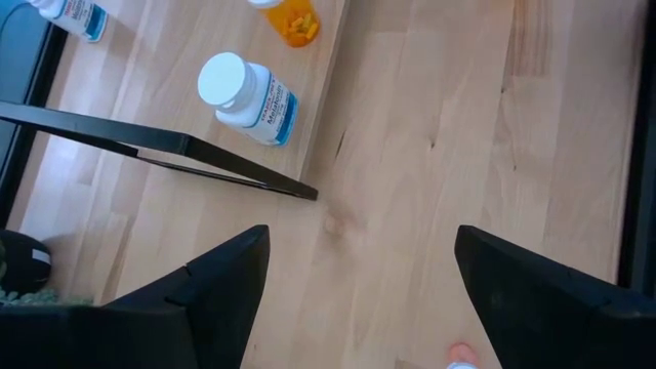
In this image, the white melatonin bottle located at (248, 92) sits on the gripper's left.
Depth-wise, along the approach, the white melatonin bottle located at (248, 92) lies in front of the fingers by 6 in.
